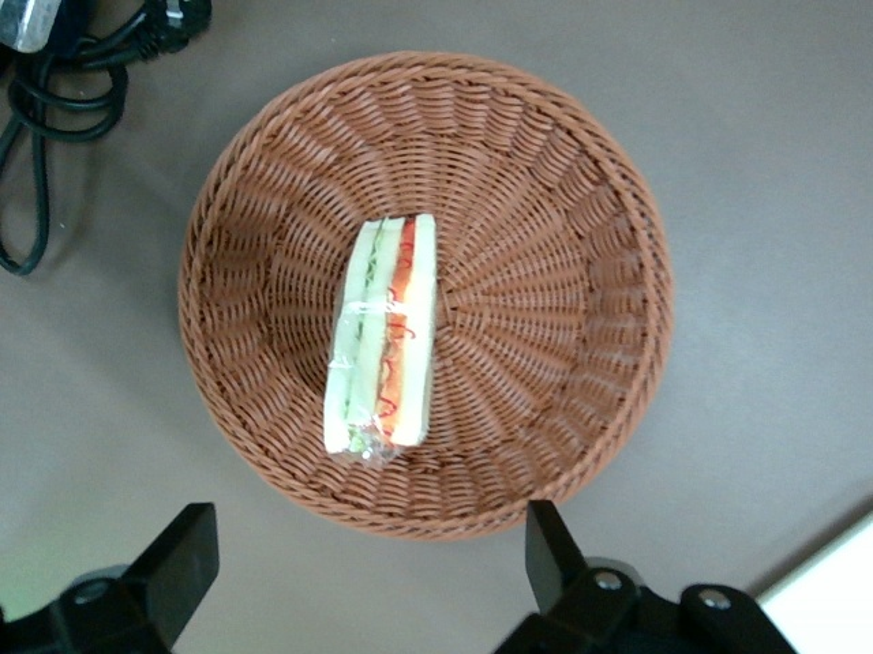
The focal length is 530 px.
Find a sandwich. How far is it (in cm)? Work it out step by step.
Location: (383, 334)
Opposite edges: (334, 336), (432, 342)
Apparent size = sqrt((432 - 334)^2 + (342 - 336)^2) = 98 px
Physical size: about 5.3 cm
Depth = focal length * physical size / apparent size = 530 * 5.3 / 98 = 28.7 cm
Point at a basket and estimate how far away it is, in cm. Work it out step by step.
Location: (600, 205)
Opposite edges: (178, 284), (672, 307)
Apparent size = sqrt((672 - 178)^2 + (307 - 284)^2) = 495 px
Physical size: about 29.2 cm
Depth = focal length * physical size / apparent size = 530 * 29.2 / 495 = 31.3 cm
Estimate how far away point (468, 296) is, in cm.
34.4
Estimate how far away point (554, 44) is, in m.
0.33
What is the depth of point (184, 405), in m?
0.39
